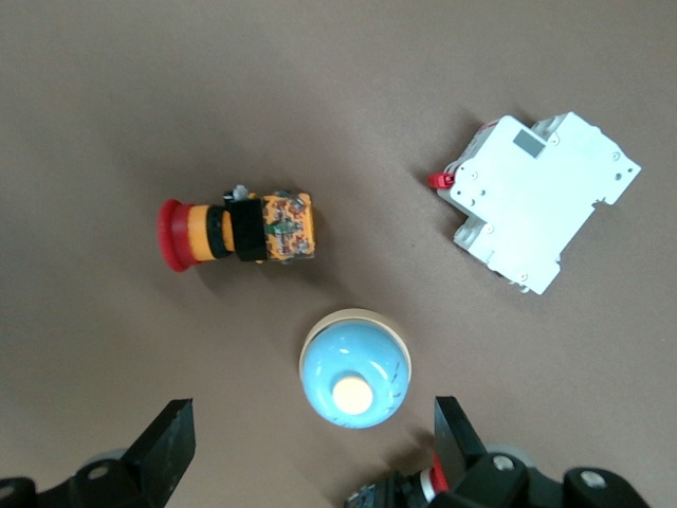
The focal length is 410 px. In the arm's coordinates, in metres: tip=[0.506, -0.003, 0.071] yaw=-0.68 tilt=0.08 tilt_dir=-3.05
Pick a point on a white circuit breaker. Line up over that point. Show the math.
White circuit breaker: pixel (525, 184)
Spot straight below the gripper: (324, 355)
Offset right in the picture ≈ 0.095 m
Offset up in the picture ≈ 0.085 m
Picture right, in the arm's axes = (cos(yaw), sin(yaw)) = (cos(-0.68), sin(-0.68)) = (0.778, -0.629)
Picture up, in the arm's axes = (-sin(yaw), cos(yaw)) = (0.629, 0.778)
Move = offset right * picture right + offset up * picture up = 0.095 * (0.778, -0.629) + 0.085 * (0.629, 0.778) = (0.127, 0.006) m
Goal = tip + move = (0.506, -0.003) + (0.127, 0.006) = (0.633, 0.003) m
Length of the move = sqrt(0.127^2 + 0.006^2) = 0.127 m
Lined up before moving (within 0.02 m)? 0.127 >= 0.02, so no
